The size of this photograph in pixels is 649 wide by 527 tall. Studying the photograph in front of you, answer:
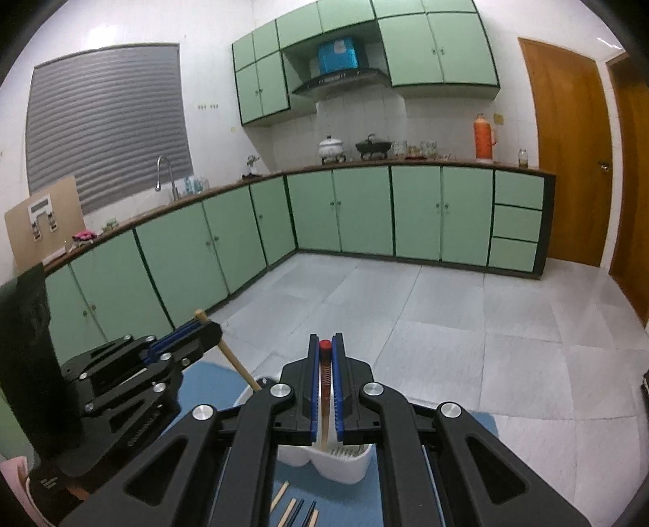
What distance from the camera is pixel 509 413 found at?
0.629 m

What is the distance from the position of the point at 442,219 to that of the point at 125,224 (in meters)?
1.999

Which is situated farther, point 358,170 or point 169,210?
point 358,170

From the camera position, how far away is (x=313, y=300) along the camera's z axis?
63.30 inches

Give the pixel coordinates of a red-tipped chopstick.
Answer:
[325,391]

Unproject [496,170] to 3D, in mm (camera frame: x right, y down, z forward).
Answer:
(1100, -615, 1260)

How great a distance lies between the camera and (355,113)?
6.804 feet

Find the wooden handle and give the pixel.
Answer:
(237, 362)

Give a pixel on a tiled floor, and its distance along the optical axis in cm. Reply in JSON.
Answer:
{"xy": [448, 325], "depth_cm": 117.6}

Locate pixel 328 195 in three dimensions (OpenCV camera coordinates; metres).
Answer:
(0.030, -0.553, 2.004)

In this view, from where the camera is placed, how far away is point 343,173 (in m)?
1.850

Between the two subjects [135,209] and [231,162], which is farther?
[231,162]

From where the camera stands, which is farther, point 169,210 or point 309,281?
point 309,281

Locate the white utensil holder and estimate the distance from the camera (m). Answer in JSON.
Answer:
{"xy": [345, 468], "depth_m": 0.186}

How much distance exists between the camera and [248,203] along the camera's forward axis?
1804mm

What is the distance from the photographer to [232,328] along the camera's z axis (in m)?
1.424

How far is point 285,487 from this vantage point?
223mm

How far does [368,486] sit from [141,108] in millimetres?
2400

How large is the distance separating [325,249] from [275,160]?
4.355ft

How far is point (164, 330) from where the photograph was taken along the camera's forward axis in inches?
50.55

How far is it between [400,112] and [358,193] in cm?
91.8
